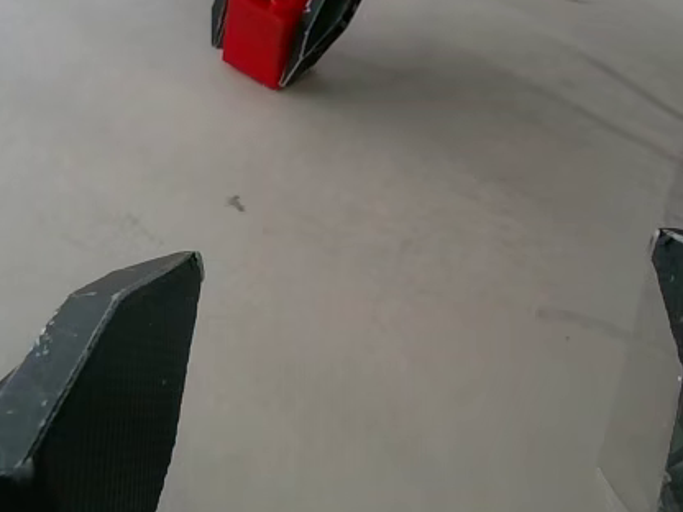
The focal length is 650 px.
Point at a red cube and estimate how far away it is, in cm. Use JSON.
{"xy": [266, 27], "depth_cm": 28.4}
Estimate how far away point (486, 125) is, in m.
0.308
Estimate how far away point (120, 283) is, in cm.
8.2
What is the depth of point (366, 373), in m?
0.210
